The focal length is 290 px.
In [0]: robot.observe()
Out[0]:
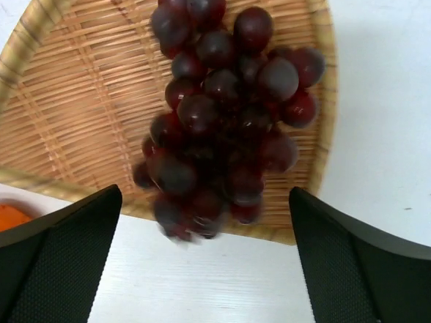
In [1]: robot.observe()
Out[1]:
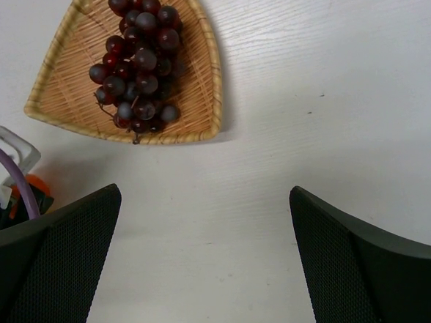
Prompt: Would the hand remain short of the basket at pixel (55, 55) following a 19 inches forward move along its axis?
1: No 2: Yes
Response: 1

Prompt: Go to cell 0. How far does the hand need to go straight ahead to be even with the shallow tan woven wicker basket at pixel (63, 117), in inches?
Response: 2 inches

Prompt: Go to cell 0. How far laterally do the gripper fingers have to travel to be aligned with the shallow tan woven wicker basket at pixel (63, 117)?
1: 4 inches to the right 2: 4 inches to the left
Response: 2

